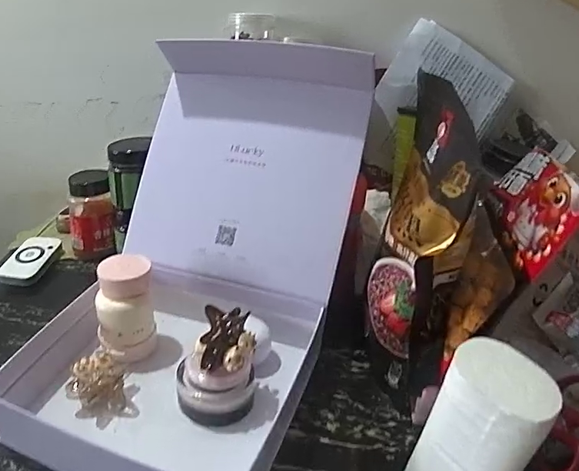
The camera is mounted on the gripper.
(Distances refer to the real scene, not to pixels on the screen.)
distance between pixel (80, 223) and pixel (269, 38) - 33.9 cm.
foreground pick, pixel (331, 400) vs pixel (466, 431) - Pixel (466, 431).
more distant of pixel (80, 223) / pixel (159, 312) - Pixel (80, 223).
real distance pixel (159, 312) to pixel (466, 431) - 34.8 cm.
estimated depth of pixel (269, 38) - 57.0 cm.
